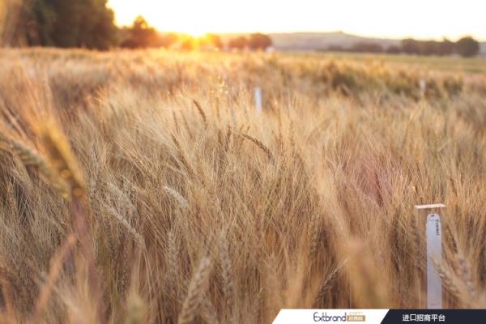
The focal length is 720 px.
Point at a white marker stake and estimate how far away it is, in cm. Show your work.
Location: (430, 253)
Endpoints: (430, 204), (430, 308)
Size in pixels = 308 − 204 = 104 px
True size ≈ 28.0 cm
Depth = focal length × true size / size in pixels = 720 × 28.0 / 104 = 193.8 cm
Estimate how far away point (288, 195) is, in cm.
235.2
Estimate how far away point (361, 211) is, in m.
2.257
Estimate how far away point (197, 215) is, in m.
2.178
